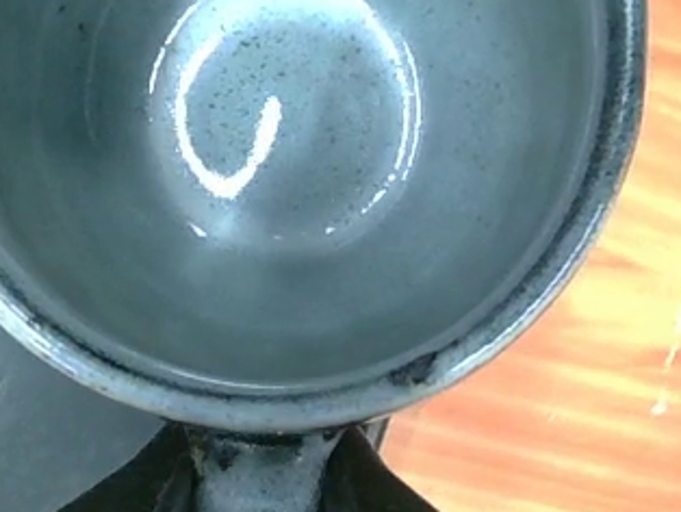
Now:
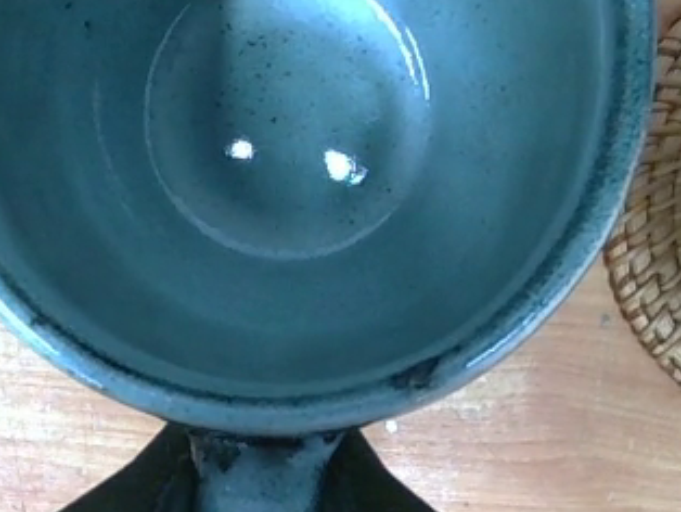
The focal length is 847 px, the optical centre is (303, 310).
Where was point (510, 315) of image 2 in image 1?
moved
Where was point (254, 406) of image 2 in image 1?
moved
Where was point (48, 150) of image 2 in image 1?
moved
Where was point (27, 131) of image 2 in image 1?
moved
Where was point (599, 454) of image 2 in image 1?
out of view
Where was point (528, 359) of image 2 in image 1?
out of view
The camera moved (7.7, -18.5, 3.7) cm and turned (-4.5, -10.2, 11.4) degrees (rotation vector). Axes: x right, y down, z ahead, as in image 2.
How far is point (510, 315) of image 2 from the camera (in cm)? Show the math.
Same point in image 1: it moved, so can't triangulate
Depth ≈ 10.1 cm
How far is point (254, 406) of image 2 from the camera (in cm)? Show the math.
Same point in image 1: it moved, so can't triangulate
Depth ≈ 9.8 cm
